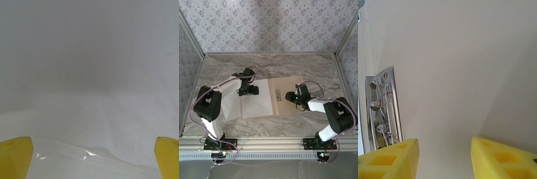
In the wrist camera view, aligning the jaws with the folder at (454, 56) takes a move of 7 mm right and 49 mm up.
The distance from the camera to the folder at (454, 56) is 106 mm.
